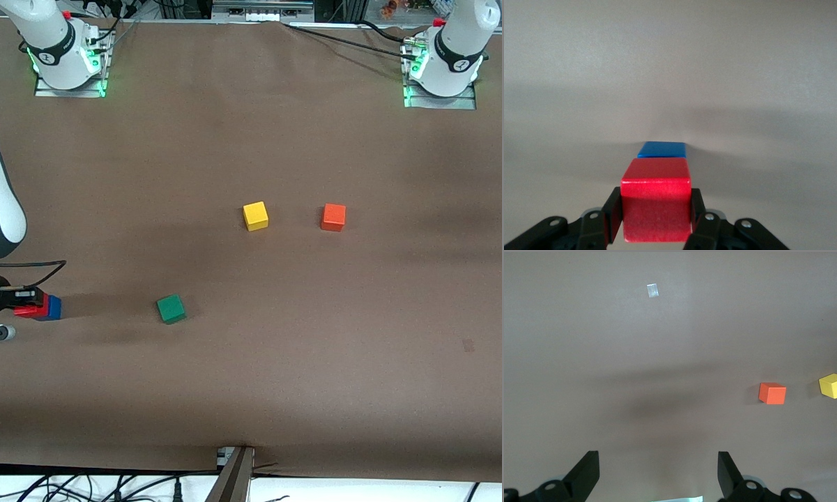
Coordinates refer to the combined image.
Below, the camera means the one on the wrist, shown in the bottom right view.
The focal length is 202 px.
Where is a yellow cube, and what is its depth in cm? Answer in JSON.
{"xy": [828, 385], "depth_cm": 56.4}
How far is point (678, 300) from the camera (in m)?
0.514
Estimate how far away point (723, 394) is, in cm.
58.4
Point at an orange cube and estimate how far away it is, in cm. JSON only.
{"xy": [772, 392], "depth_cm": 54.2}
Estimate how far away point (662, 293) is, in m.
0.507
